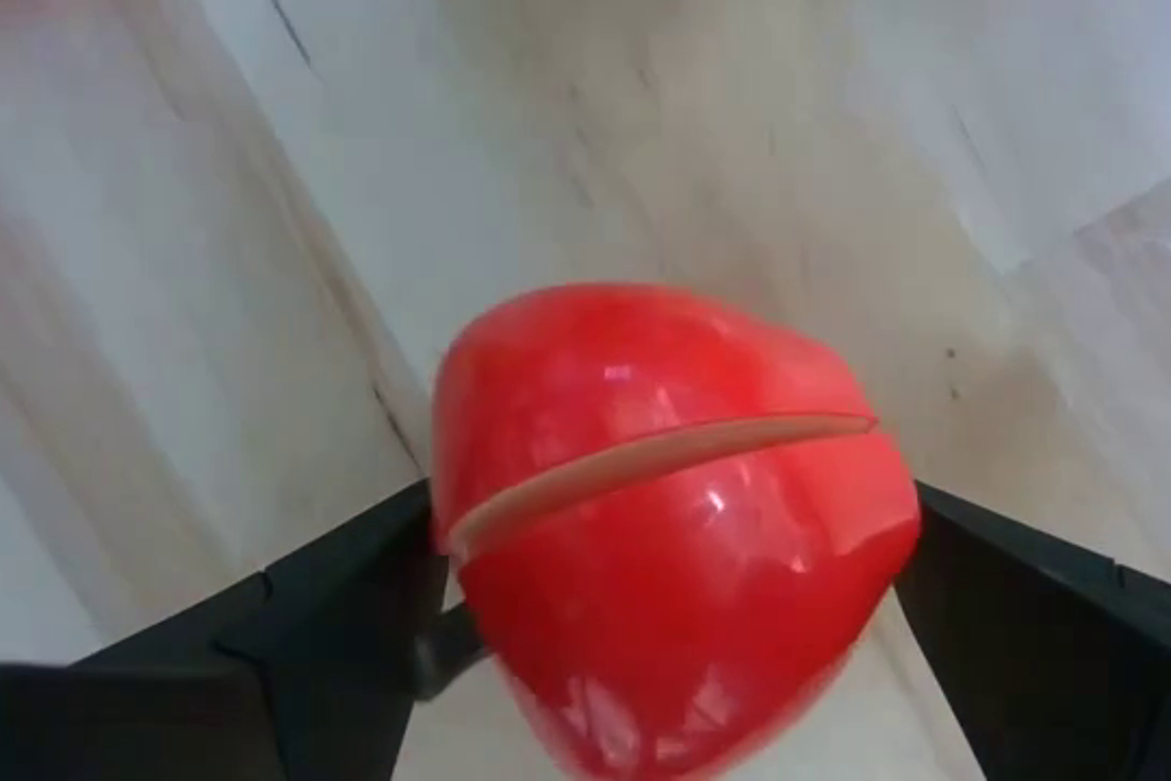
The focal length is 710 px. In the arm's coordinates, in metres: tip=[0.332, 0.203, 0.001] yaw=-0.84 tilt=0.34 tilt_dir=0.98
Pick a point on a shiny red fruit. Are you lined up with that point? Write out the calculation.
Shiny red fruit: pixel (666, 552)
Where the gripper would land: (686, 509)
Gap right in the picture ~ -0.002 m
Gap up in the picture ~ 0.005 m, after correcting for the viewing angle (in raw pixels, the point is below the landing spot)
Picture right, in the arm's axes = (cos(yaw), sin(yaw)) = (cos(-0.84), sin(-0.84)) = (0.667, -0.745)
Picture up, in the arm's axes = (-sin(yaw), cos(yaw)) = (0.745, 0.667)
Move = gap right * picture right + gap up * picture up = -0.002 * (0.667, -0.745) + 0.005 * (0.745, 0.667) = (0.002, 0.005) m
New position = tip + move = (0.332, 0.203) + (0.002, 0.005) = (0.334, 0.208) m
Length of the move = sqrt(0.002**2 + 0.005**2) = 0.005 m
Lined up (within 0.02 m)? 0.005 < 0.02, so yes
